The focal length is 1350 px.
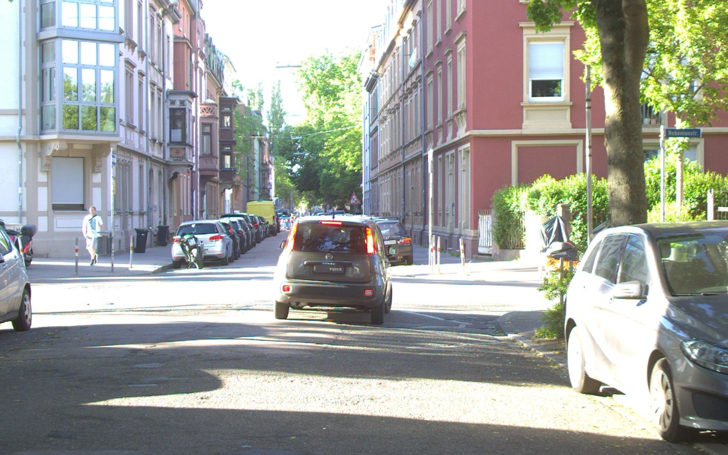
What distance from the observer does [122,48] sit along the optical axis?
147 ft

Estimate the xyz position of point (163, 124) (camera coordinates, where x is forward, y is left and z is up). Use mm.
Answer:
(59489, 8811, 4500)

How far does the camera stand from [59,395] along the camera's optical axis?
453 inches

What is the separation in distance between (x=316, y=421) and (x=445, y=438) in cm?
102

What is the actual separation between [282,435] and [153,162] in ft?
155

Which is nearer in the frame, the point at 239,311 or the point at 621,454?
the point at 621,454

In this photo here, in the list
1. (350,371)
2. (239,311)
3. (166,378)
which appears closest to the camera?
(166,378)

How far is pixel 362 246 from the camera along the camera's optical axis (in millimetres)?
19176

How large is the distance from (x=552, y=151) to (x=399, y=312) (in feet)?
70.2

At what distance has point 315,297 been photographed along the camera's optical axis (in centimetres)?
1894

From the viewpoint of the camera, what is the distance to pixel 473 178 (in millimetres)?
45961

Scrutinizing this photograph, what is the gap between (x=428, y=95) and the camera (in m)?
64.7

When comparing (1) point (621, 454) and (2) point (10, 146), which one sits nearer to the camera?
(1) point (621, 454)

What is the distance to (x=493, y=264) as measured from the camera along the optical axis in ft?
125

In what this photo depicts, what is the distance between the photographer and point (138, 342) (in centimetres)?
1611

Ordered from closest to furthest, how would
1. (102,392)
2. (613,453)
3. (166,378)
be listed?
(613,453) < (102,392) < (166,378)

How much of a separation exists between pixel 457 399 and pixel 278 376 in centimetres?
202

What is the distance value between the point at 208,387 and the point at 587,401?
3392mm

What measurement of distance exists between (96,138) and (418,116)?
1144 inches

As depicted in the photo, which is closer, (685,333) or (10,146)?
(685,333)

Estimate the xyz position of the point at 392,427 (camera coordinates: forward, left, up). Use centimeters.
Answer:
(991, -21, -145)

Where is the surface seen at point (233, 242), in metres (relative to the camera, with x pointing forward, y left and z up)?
(42.37, 4.08, -0.48)

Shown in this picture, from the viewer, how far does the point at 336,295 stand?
62.0 feet
